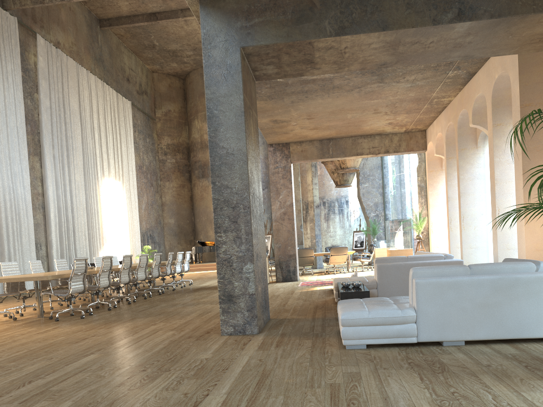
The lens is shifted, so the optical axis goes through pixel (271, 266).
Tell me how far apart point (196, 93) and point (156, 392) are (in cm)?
2638

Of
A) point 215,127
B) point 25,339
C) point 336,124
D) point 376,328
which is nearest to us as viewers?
point 376,328

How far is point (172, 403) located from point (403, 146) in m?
11.1

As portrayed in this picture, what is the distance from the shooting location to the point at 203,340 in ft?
17.1

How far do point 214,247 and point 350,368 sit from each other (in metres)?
22.3

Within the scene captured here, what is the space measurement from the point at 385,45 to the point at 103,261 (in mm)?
6009

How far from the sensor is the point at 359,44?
5.37 meters

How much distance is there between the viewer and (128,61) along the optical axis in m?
23.7

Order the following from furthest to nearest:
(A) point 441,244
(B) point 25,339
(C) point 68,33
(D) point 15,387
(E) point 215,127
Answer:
(C) point 68,33 > (A) point 441,244 > (B) point 25,339 > (E) point 215,127 > (D) point 15,387

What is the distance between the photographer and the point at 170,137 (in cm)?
2761

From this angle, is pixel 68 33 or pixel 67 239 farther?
pixel 68 33

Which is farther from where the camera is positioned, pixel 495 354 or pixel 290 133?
pixel 290 133

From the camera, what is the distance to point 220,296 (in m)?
5.41

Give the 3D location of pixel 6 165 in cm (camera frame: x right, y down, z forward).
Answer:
(-786, -300, 1383)

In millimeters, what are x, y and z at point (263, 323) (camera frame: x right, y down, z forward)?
(-102, 710, 5796)

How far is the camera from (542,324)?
411cm

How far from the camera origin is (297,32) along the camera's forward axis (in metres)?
5.17

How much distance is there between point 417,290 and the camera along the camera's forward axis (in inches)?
166

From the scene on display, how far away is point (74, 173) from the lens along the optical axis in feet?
57.7

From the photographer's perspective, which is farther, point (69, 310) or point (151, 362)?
point (69, 310)

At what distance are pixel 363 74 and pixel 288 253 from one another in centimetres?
593

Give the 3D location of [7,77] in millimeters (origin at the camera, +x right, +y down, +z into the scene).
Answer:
(-7973, -5715, 14056)

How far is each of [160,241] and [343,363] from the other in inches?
951
